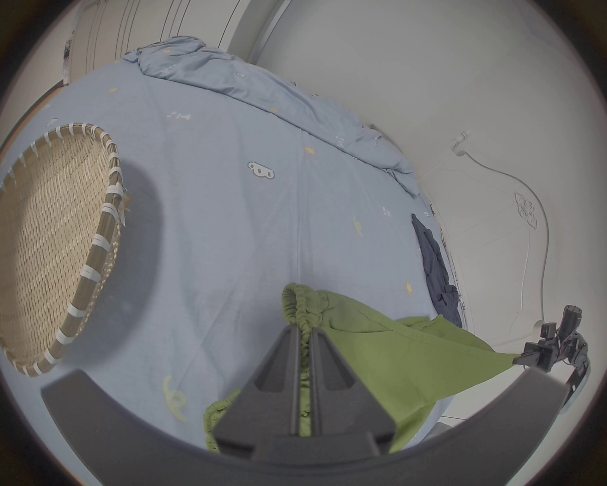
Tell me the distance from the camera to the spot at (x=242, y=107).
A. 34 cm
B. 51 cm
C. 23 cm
A. 34 cm
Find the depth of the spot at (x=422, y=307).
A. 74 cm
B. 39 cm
B. 39 cm
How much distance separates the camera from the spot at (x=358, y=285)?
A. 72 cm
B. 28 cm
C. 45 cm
B. 28 cm
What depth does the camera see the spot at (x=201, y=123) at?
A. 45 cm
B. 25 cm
B. 25 cm
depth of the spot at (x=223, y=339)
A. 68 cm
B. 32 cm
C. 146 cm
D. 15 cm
D. 15 cm
